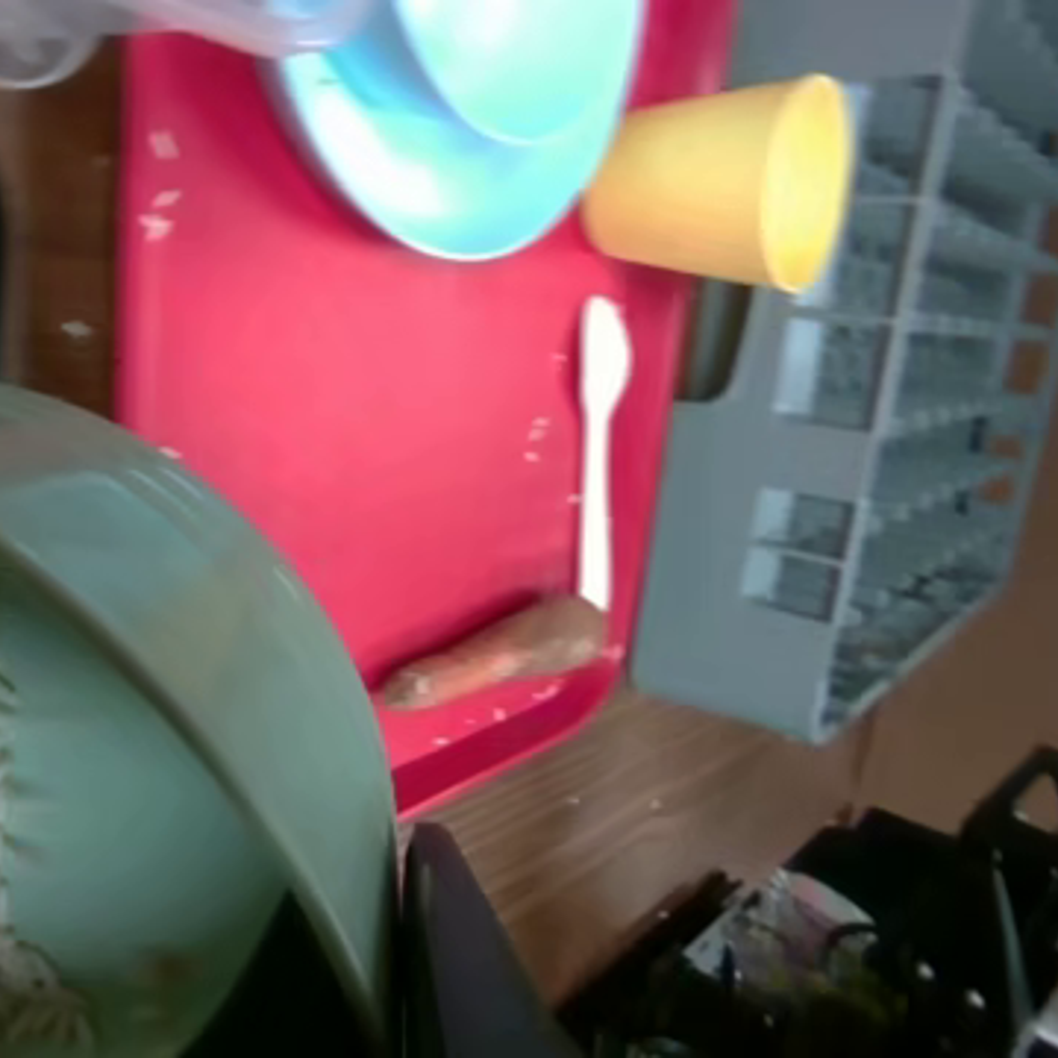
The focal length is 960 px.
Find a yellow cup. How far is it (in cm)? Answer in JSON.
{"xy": [715, 204], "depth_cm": 34.2}
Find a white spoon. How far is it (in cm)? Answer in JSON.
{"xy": [603, 327], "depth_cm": 41.4}
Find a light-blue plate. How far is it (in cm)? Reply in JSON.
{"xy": [465, 195], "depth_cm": 32.6}
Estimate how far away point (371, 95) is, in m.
0.281
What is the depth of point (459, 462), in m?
0.370
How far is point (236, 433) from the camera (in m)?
0.286
